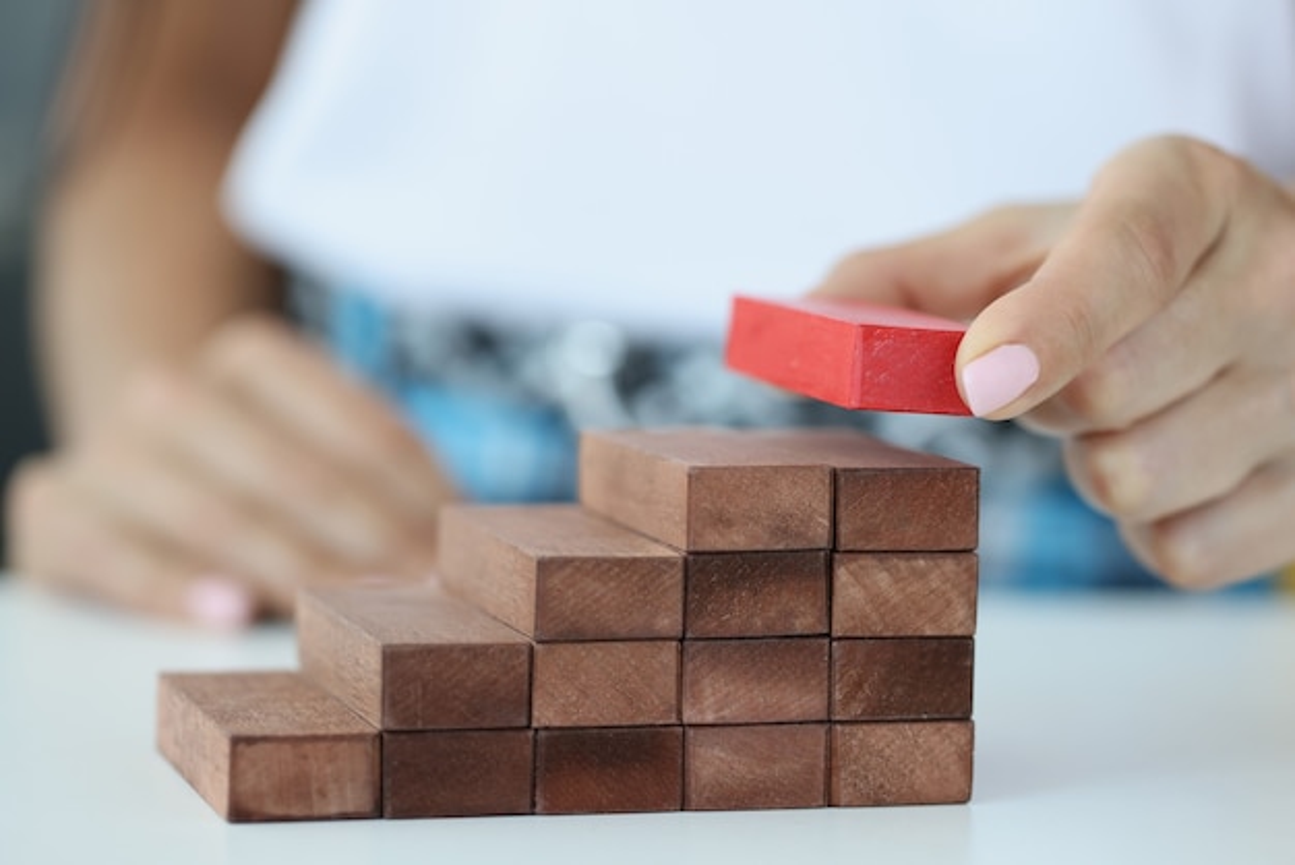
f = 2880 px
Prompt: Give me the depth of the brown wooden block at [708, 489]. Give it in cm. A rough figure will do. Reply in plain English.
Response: I'd estimate 47 centimetres.

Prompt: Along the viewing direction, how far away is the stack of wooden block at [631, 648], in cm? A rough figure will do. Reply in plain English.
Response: Depth: 47 centimetres.

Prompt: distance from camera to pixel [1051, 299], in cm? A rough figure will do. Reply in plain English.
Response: Depth: 49 centimetres.

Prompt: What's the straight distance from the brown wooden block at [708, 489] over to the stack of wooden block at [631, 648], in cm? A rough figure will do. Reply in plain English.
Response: My estimate is 3 centimetres.

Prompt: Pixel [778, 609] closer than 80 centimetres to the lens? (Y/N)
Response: Y

